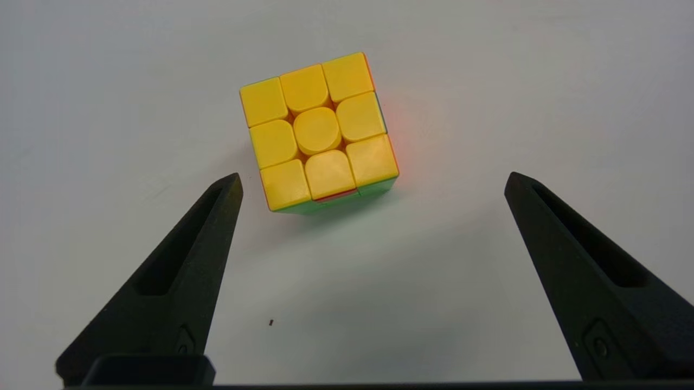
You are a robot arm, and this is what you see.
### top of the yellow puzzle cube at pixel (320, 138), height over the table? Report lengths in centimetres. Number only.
5.8

